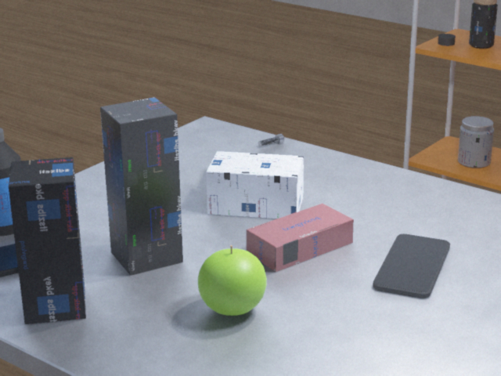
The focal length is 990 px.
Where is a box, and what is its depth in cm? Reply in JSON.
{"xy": [142, 184], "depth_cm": 120.9}
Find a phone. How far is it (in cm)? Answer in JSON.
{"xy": [412, 265], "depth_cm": 125.0}
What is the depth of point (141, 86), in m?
4.212
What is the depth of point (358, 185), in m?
1.495
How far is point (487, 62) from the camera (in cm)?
239.2
